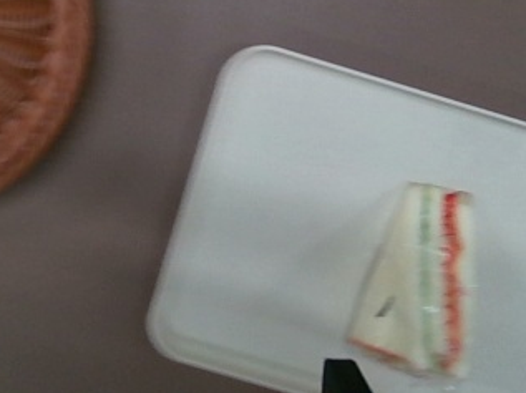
the sandwich range from camera (metres):
0.51
the cream tray range from camera (metres):
0.51
the sandwich width (real) (metres):
0.08
the sandwich overall length (metres):
0.15
Distance (the sandwich at (423, 279), the cream tray at (281, 203)) (metres):
0.13
